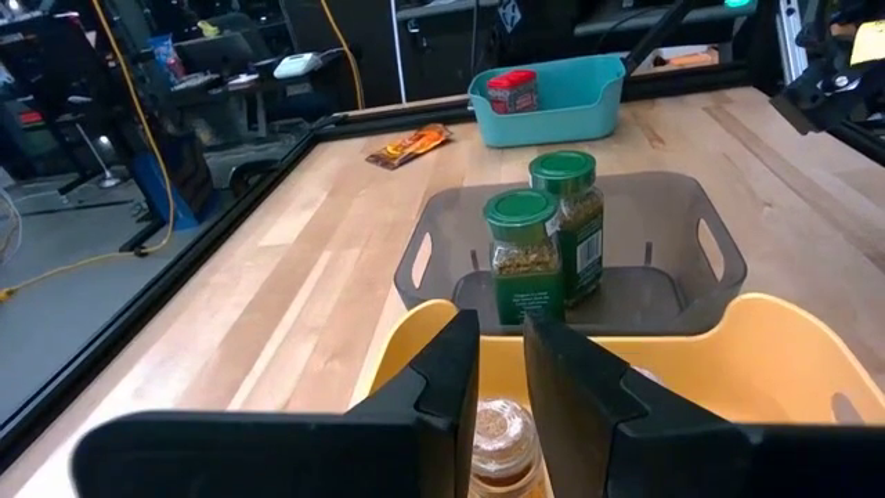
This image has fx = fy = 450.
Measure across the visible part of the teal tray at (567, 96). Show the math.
Actual span ≈ 19.2 cm
Edges: (475, 114), (621, 93)
Apparent span = √((621 − 475)² + (114 − 93)²) = 148 px
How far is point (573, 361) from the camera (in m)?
0.075
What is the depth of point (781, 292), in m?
0.324
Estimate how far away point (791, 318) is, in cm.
20.5
